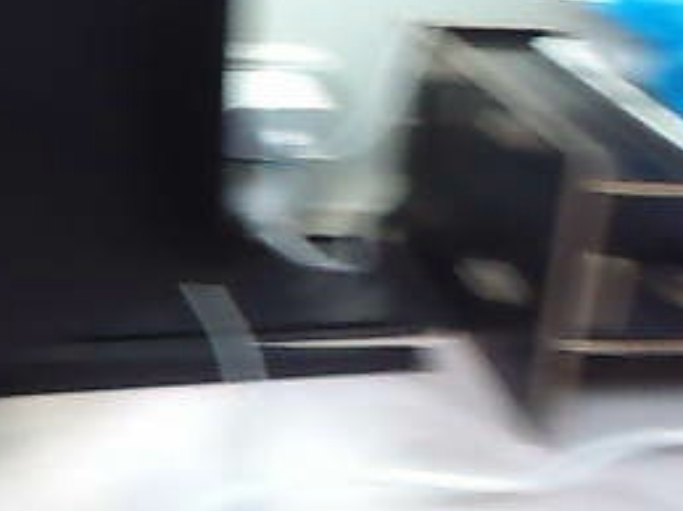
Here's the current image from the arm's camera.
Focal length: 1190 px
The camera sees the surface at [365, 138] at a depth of 63.7 centimeters.
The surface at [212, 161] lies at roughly 43.2 centimeters from the camera.
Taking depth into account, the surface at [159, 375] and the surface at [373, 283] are 13.8 centimeters apart.
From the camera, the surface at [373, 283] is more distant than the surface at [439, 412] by 9.9 centimeters.
